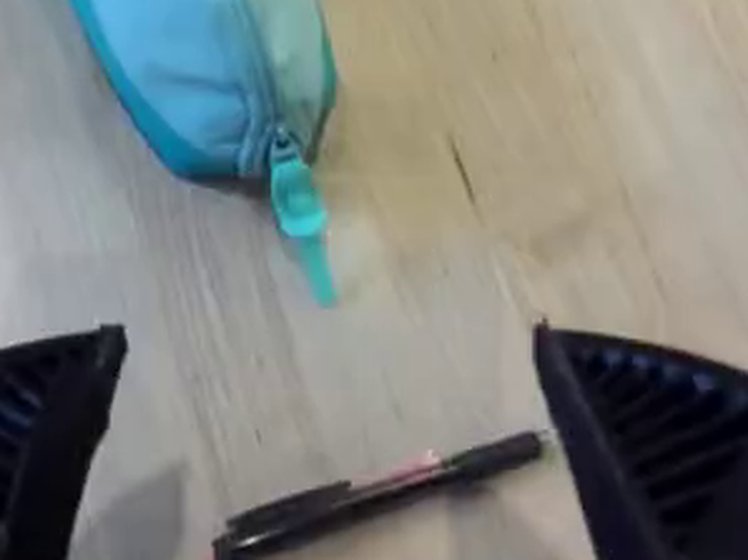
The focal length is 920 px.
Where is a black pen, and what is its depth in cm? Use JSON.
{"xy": [307, 516], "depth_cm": 32.8}
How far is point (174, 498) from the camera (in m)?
0.334
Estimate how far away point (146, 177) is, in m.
0.370
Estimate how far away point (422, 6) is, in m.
0.409
